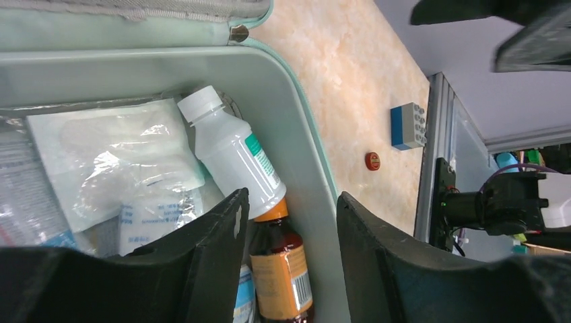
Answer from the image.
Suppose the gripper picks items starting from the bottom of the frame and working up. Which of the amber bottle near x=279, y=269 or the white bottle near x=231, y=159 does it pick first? The amber bottle
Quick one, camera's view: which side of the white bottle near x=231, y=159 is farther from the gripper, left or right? Left
